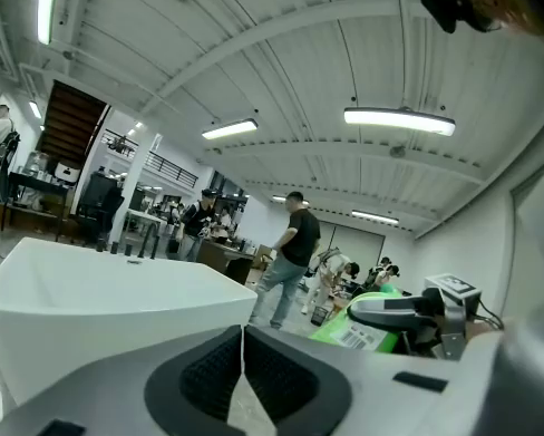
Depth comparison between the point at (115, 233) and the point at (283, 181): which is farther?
Comparing the point at (115, 233) with the point at (283, 181), the object at greater depth is the point at (283, 181).
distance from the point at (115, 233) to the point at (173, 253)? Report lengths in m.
Measured in 3D, the distance from the point at (115, 233) to the point at (173, 253) is 1.49 meters.
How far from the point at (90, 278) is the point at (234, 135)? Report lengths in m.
Measured in 3D, the distance from the point at (234, 135) to the point at (90, 278) is 3.60 meters.
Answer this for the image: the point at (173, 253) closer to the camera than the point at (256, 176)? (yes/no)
yes
